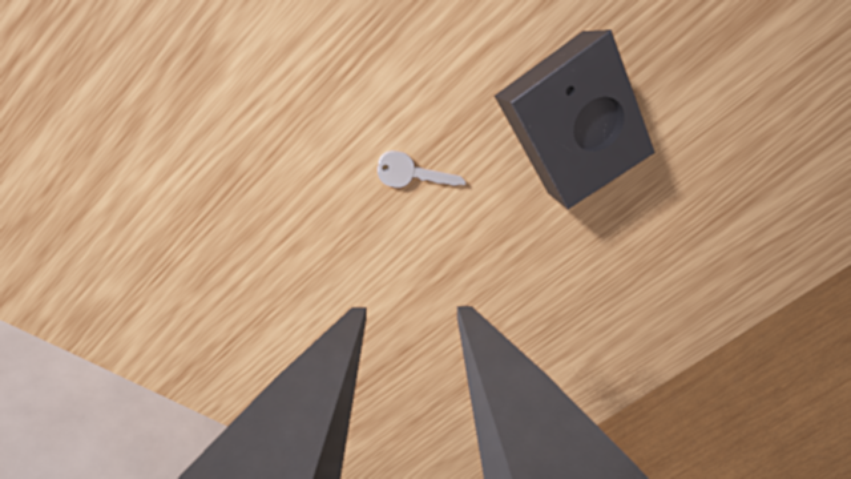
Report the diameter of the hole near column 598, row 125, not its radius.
3 centimeters
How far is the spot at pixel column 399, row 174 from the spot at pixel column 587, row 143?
10 centimeters
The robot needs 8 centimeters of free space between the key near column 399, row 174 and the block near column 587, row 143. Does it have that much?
no
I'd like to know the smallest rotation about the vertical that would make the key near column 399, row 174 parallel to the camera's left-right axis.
14 degrees
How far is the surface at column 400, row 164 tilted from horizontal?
0 degrees
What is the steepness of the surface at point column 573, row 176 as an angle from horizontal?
0 degrees
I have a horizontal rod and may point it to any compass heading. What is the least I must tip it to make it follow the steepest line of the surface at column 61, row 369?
90 degrees
